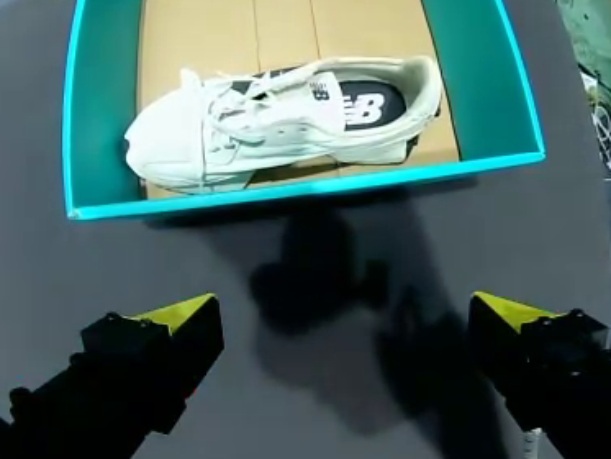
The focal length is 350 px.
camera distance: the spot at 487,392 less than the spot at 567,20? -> yes
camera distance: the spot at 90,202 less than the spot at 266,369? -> yes
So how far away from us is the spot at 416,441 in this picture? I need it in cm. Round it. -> 37 centimeters
